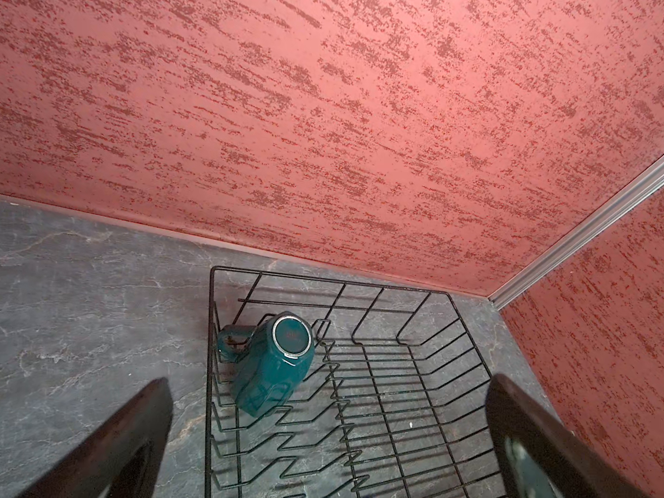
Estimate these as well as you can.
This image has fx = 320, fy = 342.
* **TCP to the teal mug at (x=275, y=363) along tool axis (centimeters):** 17.5
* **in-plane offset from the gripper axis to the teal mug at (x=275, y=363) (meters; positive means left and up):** 0.057, -0.203
